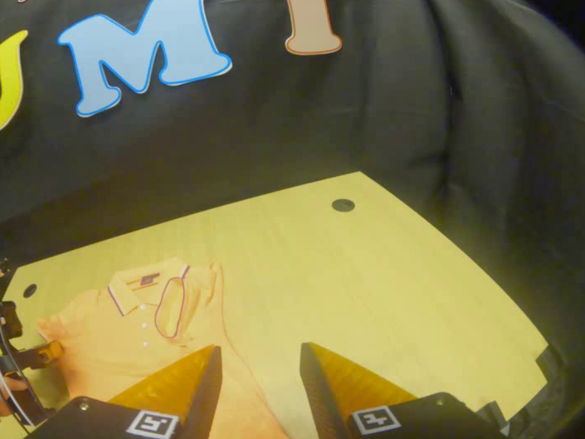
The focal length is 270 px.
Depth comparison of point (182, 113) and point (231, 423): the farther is point (182, 113).
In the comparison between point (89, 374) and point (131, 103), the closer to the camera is point (89, 374).
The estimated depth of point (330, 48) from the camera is 0.546m.
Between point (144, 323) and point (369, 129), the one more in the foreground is point (144, 323).
